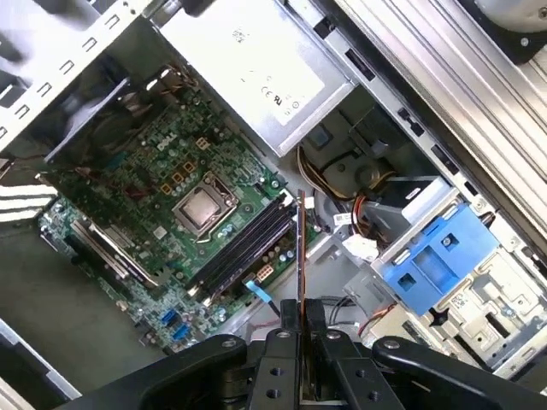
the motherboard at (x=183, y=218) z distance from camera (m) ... 0.393
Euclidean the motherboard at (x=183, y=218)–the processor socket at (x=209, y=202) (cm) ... 3.6
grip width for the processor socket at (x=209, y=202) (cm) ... 4.8
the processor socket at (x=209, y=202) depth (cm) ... 39.3
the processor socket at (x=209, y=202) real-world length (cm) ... 6.8
